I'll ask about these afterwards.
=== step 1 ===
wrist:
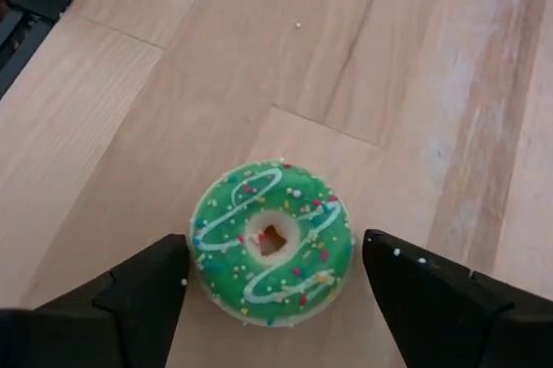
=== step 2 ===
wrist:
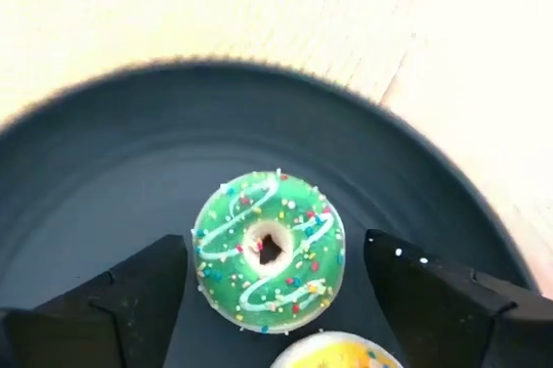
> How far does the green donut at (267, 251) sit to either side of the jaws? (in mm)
3 mm left, more or less.
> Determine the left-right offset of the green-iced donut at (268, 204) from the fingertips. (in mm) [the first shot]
For the green-iced donut at (268, 204): 4 mm left.
